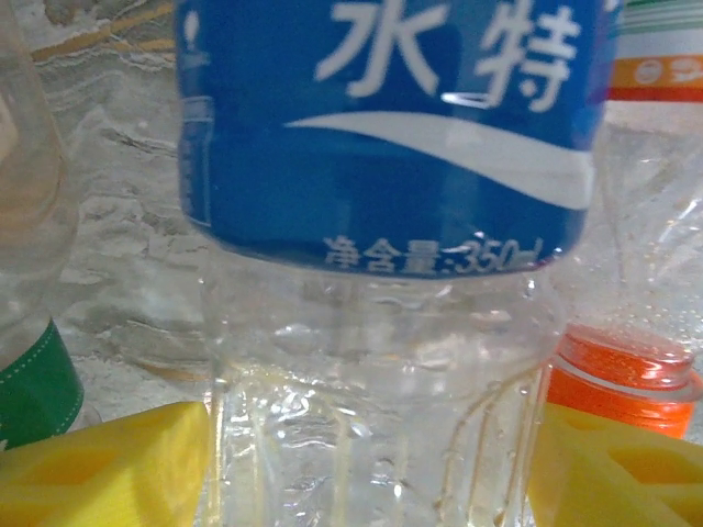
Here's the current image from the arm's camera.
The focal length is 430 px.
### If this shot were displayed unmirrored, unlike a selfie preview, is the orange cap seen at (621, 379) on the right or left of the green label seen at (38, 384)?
Right.

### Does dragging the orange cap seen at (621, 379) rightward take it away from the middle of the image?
Yes.

